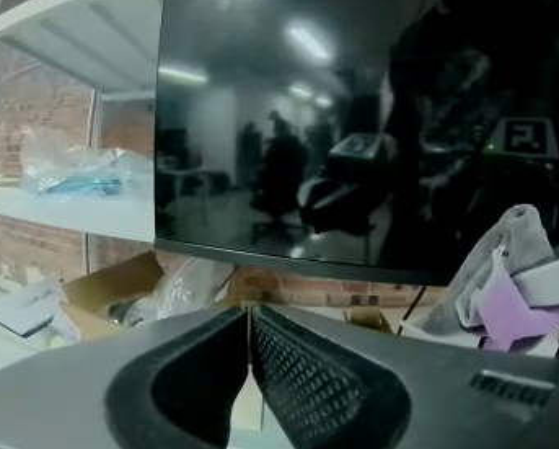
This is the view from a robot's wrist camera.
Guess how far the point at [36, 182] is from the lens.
approximately 29.8 cm

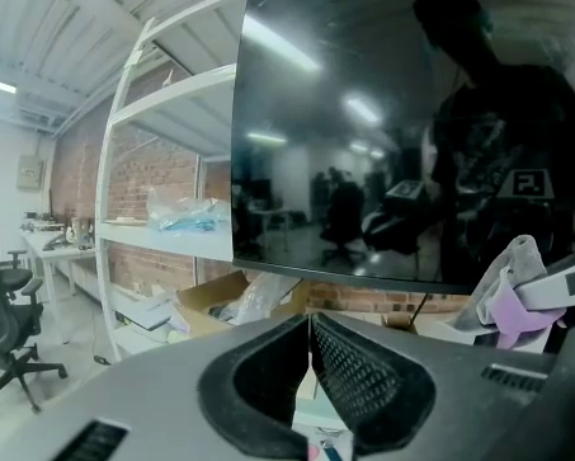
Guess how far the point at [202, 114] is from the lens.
approximately 63.6 cm

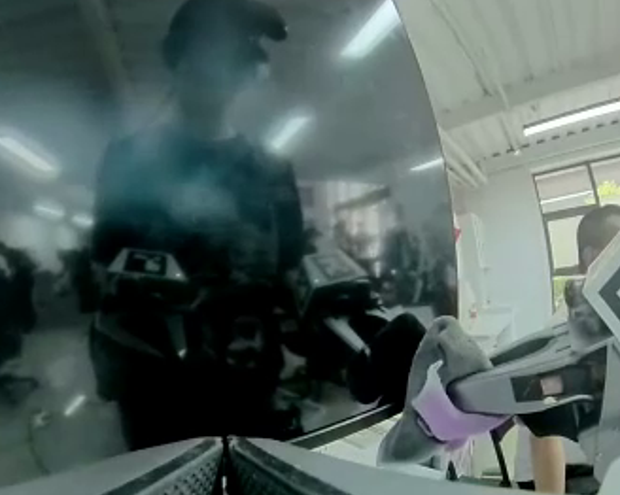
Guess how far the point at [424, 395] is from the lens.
approximately 22.3 cm

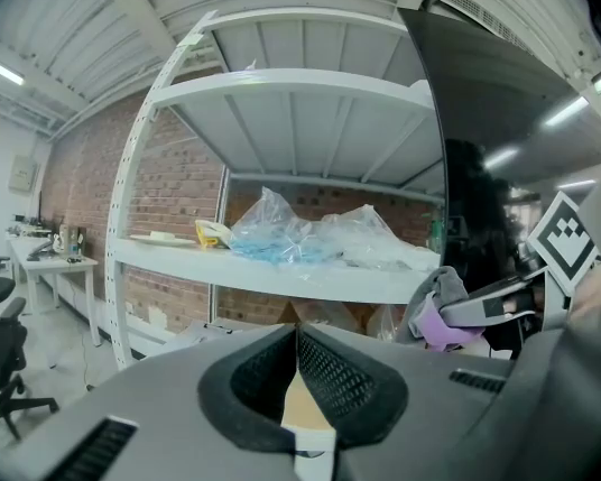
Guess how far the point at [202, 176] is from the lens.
approximately 97.9 cm

